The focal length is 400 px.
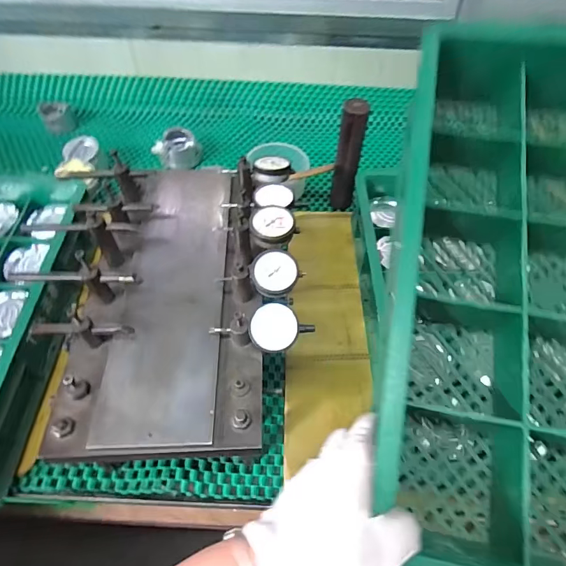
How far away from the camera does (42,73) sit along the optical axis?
1019 mm

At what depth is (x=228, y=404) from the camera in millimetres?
425

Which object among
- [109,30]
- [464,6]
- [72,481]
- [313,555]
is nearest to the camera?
[313,555]

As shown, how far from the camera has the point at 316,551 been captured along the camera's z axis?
23.2 centimetres

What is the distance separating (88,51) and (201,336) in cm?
87.2

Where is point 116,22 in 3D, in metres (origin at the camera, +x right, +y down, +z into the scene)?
(-0.374, -0.586, 0.901)

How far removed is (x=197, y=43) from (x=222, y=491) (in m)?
0.94

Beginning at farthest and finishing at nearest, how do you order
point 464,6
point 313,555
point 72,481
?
point 464,6
point 72,481
point 313,555

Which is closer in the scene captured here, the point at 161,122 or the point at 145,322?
the point at 145,322

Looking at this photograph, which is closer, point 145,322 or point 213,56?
point 145,322

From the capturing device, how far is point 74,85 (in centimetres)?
101.5

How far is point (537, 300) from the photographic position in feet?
1.33

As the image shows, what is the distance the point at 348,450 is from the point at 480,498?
6.15 inches

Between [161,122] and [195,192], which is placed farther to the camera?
[161,122]

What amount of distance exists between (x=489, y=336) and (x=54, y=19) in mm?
1098

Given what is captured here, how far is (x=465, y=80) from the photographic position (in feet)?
1.55

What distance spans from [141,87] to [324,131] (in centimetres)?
46.9

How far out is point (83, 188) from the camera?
27.76 inches

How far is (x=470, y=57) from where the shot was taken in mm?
458

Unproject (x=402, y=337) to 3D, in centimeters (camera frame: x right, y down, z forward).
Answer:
(9.1, 4.1, 30.2)

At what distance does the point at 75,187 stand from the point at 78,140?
231 mm

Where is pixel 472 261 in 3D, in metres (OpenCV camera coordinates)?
(0.206, -0.023, 0.430)

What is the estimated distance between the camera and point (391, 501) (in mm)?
264
